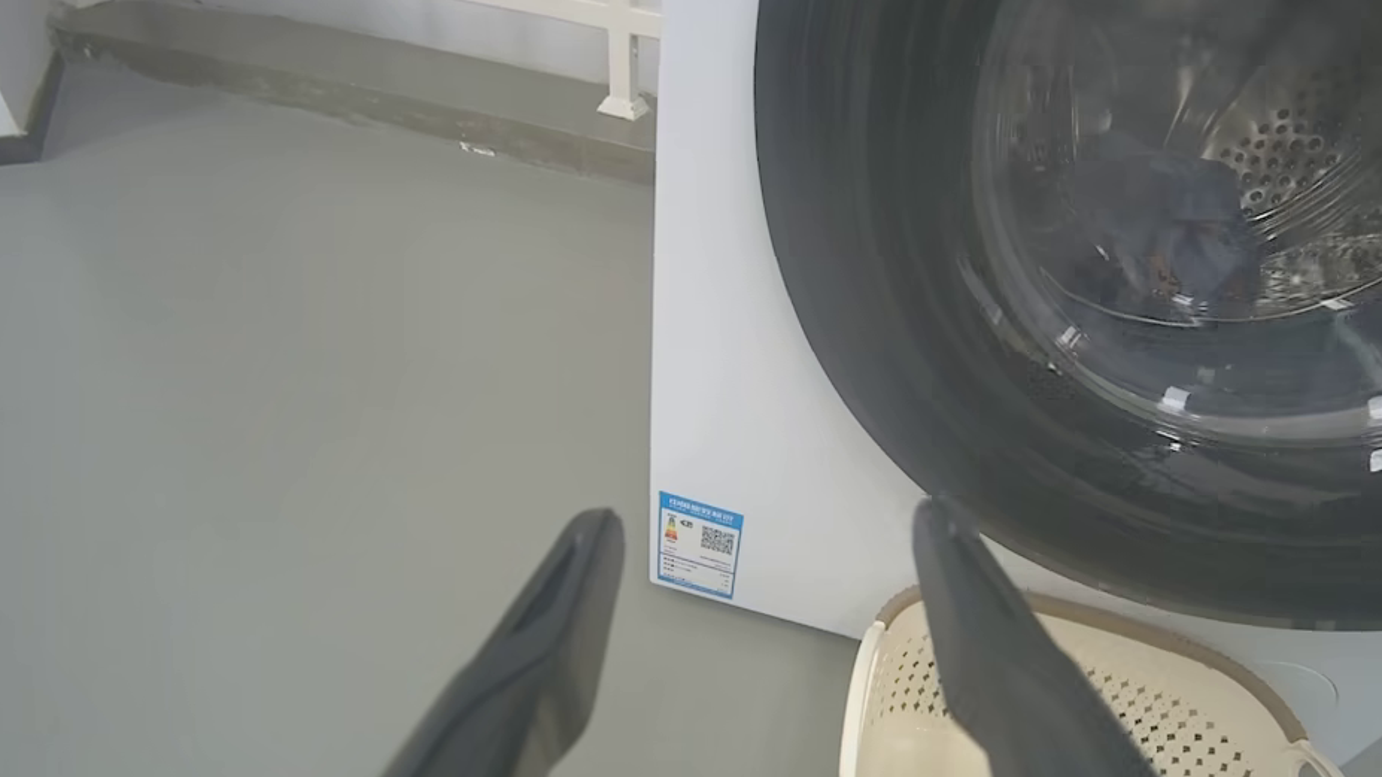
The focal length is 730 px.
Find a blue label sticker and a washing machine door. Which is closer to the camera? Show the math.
Blue label sticker: at (699, 546), depth ≈ 55.6 cm
Washing machine door: at (865, 367), depth ≈ 37.5 cm
Depths: 37.5 < 55.6
Closer: washing machine door
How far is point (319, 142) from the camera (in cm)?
119.4
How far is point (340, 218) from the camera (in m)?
1.007
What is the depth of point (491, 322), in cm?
86.7
